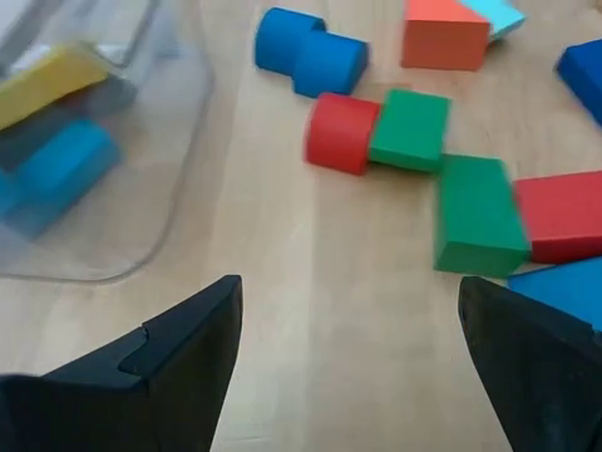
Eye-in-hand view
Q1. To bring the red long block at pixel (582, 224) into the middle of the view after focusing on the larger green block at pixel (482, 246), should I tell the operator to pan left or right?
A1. Right

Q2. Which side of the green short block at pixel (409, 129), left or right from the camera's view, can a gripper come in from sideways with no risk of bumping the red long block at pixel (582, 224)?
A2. Left

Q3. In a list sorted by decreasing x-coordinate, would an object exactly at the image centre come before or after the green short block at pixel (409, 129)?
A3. After

